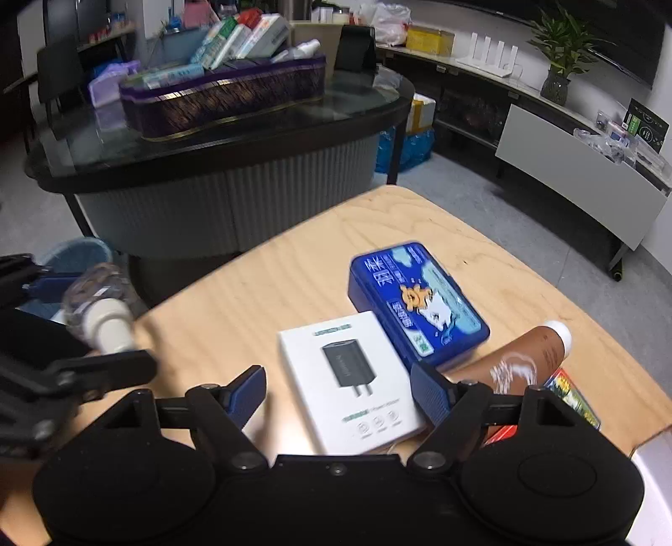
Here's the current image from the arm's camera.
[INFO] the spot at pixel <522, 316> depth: 22.4 cm
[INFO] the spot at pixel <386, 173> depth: 108.1 cm
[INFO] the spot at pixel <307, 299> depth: 22.1 cm
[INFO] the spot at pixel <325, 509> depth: 4.4 cm
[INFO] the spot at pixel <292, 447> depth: 15.6 cm
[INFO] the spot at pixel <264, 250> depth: 24.8 cm
